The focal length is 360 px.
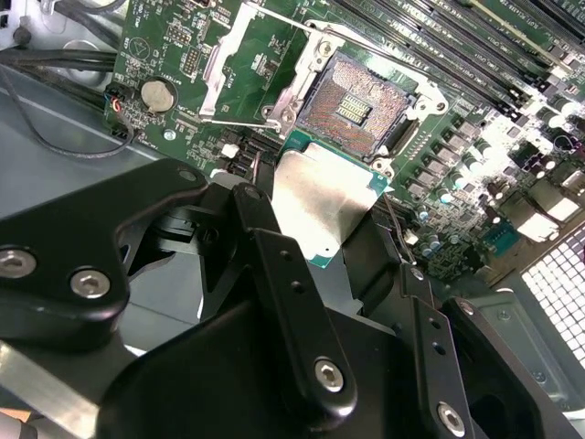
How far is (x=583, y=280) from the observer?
22.1cm

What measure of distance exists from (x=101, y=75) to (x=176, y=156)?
7.1cm

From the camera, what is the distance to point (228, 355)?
6.9 centimetres

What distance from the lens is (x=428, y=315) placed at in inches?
3.92

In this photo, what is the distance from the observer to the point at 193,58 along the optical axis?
0.22m

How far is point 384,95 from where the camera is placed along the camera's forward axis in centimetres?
22.3

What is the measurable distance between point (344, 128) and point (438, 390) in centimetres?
18.6

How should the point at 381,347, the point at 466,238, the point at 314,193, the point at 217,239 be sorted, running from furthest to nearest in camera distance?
1. the point at 466,238
2. the point at 314,193
3. the point at 217,239
4. the point at 381,347

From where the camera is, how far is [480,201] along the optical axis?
0.27 meters

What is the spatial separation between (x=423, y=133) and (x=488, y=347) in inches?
6.61

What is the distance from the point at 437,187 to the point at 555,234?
84mm

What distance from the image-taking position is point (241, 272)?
95 mm

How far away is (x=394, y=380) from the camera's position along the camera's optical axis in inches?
3.19

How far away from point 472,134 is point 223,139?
0.542 feet

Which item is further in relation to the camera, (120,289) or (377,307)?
(377,307)

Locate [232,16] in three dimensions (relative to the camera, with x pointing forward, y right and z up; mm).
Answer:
(203, -33, 113)

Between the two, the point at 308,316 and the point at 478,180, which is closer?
the point at 308,316

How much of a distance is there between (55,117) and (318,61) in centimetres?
17.0

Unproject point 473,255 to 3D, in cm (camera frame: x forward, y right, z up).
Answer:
(28.6, 14.5, -3.1)

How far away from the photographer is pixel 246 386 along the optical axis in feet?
0.21

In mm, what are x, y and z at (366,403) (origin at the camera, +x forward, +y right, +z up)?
(72, 15, -37)

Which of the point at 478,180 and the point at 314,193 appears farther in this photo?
the point at 478,180

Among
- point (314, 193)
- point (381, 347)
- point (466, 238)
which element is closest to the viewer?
point (381, 347)
